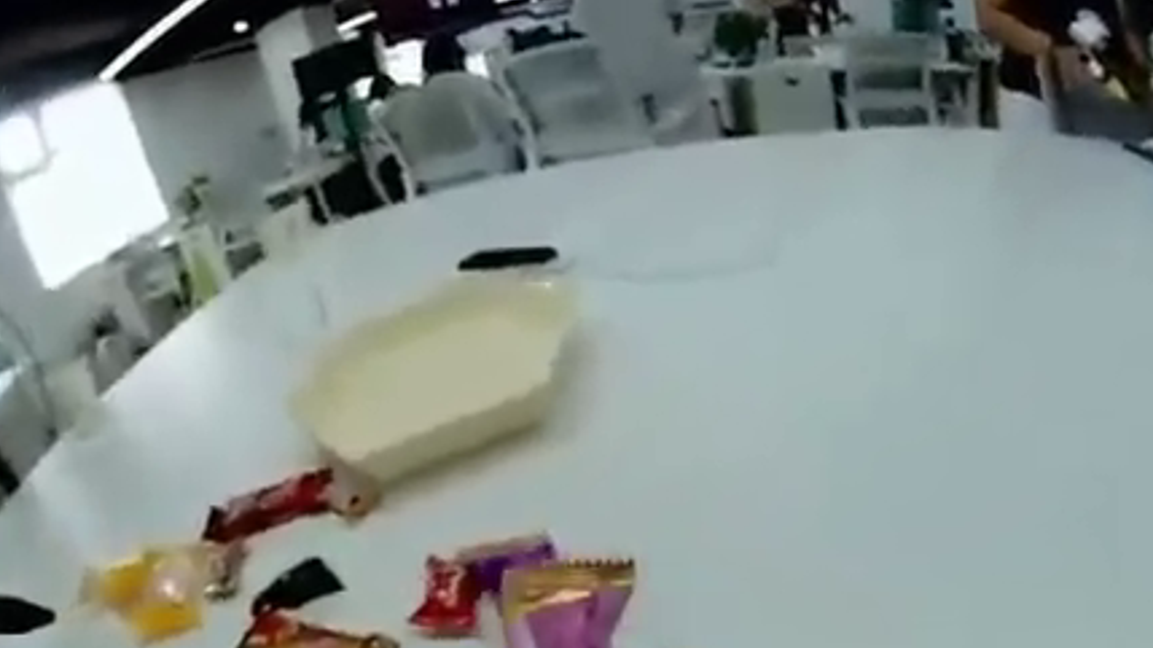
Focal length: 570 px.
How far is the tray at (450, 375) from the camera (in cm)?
40.3
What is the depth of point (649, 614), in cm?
21.4
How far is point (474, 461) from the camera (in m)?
0.320
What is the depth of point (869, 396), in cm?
28.5
